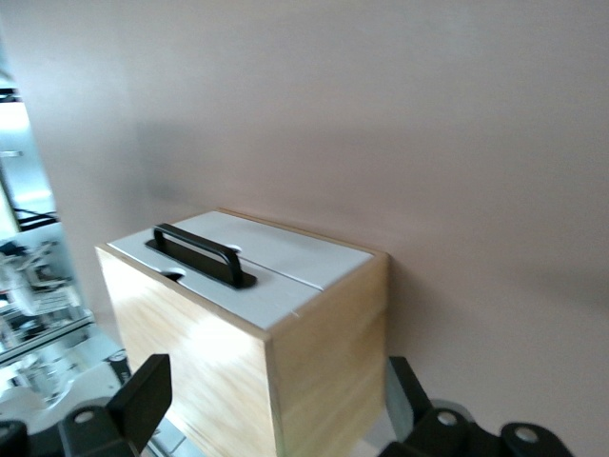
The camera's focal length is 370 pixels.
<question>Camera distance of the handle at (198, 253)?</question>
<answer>Maybe 43.1 cm.</answer>
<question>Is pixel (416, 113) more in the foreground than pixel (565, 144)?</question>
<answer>no</answer>
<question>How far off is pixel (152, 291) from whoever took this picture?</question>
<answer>Approximately 42.0 cm.</answer>
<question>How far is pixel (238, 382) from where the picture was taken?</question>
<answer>It's about 35.1 cm away.</answer>
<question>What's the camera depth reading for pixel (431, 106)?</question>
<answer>Somewhere near 35.5 cm.</answer>
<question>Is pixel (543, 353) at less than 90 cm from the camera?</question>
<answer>yes</answer>
